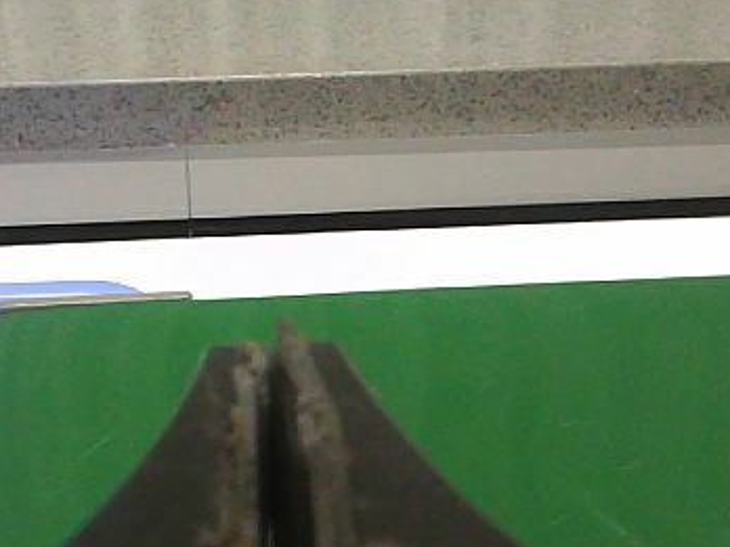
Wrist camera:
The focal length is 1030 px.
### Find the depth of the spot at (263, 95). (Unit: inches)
21.2 inches

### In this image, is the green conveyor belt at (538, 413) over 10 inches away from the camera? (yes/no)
yes

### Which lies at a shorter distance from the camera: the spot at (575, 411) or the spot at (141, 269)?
the spot at (575, 411)

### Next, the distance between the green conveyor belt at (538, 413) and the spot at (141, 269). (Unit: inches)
10.8 inches

